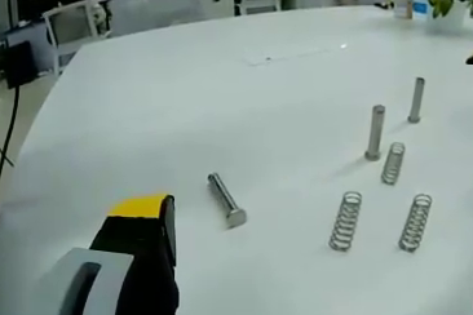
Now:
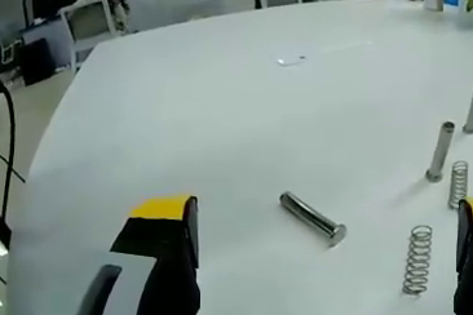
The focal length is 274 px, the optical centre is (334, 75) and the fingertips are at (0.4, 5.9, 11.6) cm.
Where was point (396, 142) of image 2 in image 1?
[342, 129]
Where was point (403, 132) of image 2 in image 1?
[350, 120]
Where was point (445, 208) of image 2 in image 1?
[379, 182]
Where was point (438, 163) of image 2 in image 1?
[375, 144]
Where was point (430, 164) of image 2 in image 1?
[368, 145]
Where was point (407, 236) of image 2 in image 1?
[339, 202]
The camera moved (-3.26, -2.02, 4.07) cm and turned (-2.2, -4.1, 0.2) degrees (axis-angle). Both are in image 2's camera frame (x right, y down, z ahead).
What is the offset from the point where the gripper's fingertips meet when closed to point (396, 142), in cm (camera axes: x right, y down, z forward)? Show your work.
Match in image 1: (342, 129)
Lens distortion: too large to triangulate
Depth by eye ≈ 28.2 cm
Right of the camera ≈ 6.6 cm
Down from the camera ≈ 7.2 cm
Offset = (right, down, depth) − fingertips = (6.6, 7.2, 28.2) − (0.4, 5.9, 11.6) = (6.2, 1.3, 16.6) cm
If I closed now, would that point be between the fingertips? no
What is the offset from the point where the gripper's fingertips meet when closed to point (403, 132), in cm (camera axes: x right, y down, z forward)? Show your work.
Match in image 1: (350, 120)
Lens distortion: too large to triangulate
Depth by eye ≈ 29.9 cm
Right of the camera ≈ 7.9 cm
Down from the camera ≈ 6.5 cm
Offset = (right, down, depth) − fingertips = (7.9, 6.5, 29.9) − (0.4, 5.9, 11.6) = (7.5, 0.6, 18.3) cm
If I closed now, would that point be between the fingertips? no
